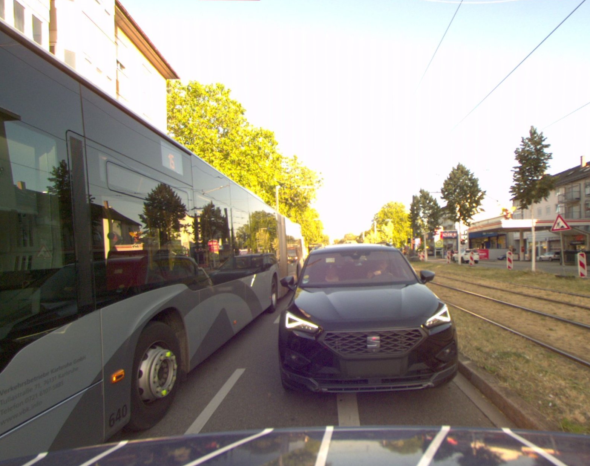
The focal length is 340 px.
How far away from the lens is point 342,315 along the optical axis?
3.35 meters

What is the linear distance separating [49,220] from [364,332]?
2.44 metres

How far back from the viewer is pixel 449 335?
3138mm

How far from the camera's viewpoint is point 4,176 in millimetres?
2015

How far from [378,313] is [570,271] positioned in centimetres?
2587

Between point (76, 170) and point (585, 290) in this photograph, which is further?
point (585, 290)

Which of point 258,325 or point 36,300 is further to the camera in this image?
point 258,325

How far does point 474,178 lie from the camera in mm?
26413

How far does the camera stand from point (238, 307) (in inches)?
228

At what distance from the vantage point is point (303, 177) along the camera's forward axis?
49.3 meters

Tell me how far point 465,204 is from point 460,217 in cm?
106

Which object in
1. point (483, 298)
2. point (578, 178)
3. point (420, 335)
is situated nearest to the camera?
point (420, 335)

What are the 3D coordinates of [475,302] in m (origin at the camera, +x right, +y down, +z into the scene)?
(5.39, 2.05, 9.51)

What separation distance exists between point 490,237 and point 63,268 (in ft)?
278

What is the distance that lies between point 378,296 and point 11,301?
3203 millimetres

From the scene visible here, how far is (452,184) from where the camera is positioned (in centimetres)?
2660

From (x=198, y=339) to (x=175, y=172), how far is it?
193 centimetres

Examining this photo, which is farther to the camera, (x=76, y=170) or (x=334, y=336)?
(x=334, y=336)

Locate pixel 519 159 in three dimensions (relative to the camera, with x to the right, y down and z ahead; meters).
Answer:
(11.31, -3.67, 16.32)

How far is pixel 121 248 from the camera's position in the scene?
273 inches

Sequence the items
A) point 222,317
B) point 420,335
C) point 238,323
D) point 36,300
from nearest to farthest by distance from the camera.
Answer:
point 36,300 < point 420,335 < point 222,317 < point 238,323

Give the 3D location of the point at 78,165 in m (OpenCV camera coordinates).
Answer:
(-1.40, -0.43, 2.47)

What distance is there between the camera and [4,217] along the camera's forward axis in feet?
6.52
